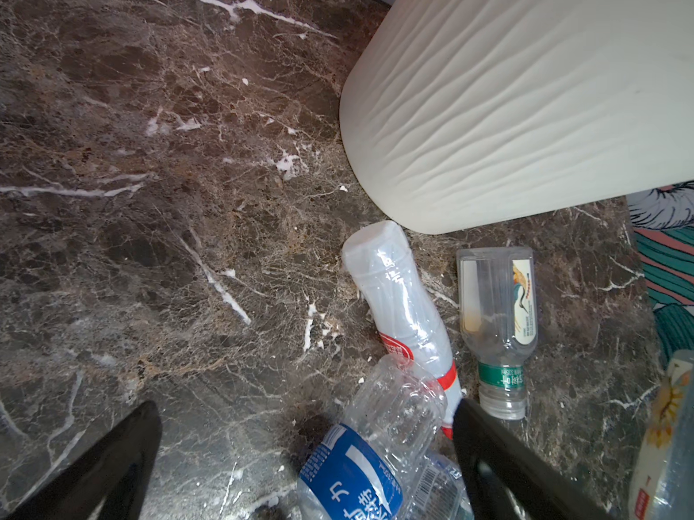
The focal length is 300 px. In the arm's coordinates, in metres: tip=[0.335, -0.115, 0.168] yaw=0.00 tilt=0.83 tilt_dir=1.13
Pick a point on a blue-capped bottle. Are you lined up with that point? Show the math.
Blue-capped bottle: pixel (361, 472)
Where the gripper would land if it went straight down: (221, 367)
Offset right in the picture ≈ 0.084 m
Offset up in the picture ≈ -0.060 m
Picture right, in the arm's axes = (cos(yaw), sin(yaw)) = (cos(0.00), sin(0.00)) = (1.000, 0.000)
Picture up, in the arm's axes = (-sin(yaw), cos(yaw)) = (0.000, 1.000)
Move = offset right * picture right + offset up * picture up = 0.084 * (1.000, 0.000) + (-0.060) * (0.000, 1.000) = (0.084, -0.060) m
Goal = tip + move = (0.335, -0.115) + (0.084, -0.060) = (0.419, -0.175) m
Length of the move = sqrt(0.084^2 + (-0.060)^2) = 0.103 m
Lined up (within 0.02 m)? 0.103 >= 0.02, so no
